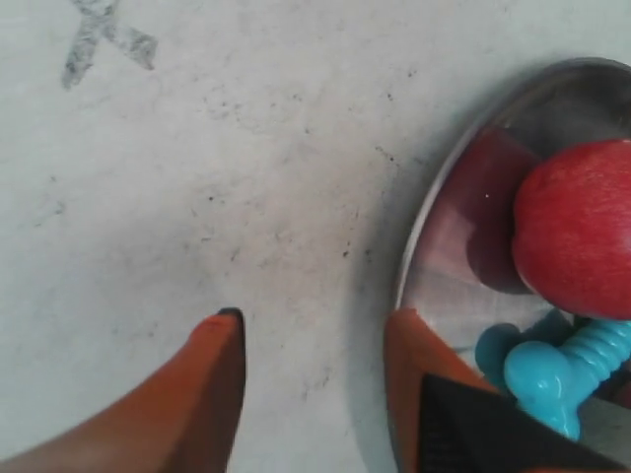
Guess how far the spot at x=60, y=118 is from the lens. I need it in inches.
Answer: Close to 5.5 in.
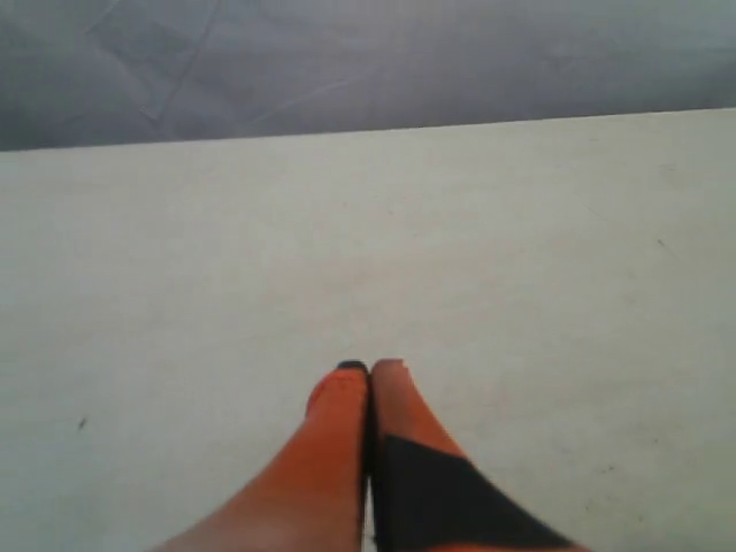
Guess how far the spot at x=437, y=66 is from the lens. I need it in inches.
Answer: Close to 25.6 in.
